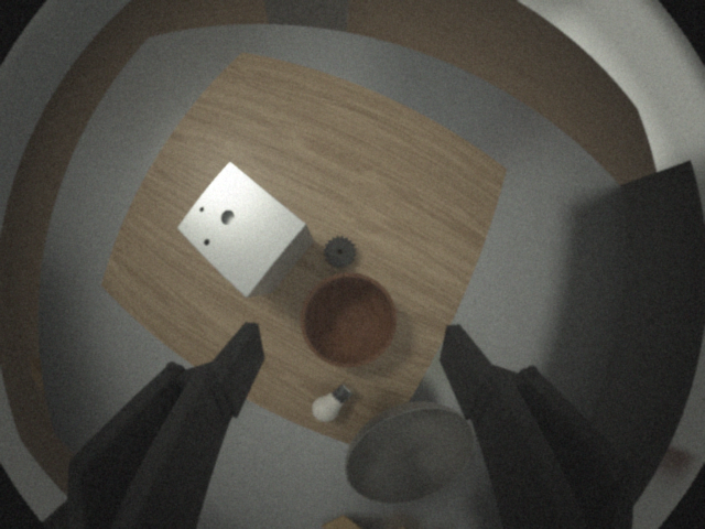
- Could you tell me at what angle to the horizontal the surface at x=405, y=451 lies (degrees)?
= 0
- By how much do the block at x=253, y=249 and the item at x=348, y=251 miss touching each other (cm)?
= 1.2
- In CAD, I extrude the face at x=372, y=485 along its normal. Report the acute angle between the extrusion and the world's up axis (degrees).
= 67
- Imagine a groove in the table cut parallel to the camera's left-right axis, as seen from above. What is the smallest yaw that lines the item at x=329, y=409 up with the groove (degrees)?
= 47
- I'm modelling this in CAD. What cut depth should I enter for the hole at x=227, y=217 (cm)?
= 0.7
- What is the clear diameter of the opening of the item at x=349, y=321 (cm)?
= 7.6
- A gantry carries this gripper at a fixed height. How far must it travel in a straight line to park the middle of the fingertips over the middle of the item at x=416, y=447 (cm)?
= 17.0
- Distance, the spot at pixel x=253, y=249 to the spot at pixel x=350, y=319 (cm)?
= 12.3
